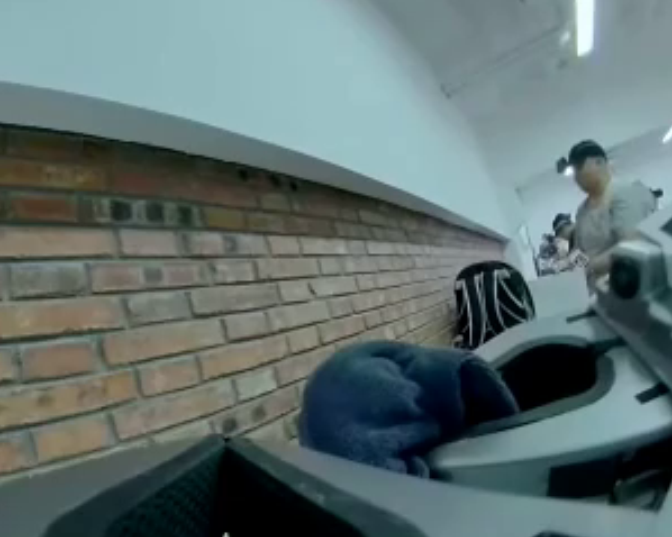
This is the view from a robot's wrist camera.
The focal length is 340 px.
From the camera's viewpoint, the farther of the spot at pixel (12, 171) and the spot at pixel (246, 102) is the spot at pixel (246, 102).
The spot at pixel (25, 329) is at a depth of 12.6 inches.
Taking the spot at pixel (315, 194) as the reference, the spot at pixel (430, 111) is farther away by 41.8 inches.
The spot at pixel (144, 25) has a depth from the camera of 17.4 inches.
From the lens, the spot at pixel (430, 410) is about 5.2 inches away.
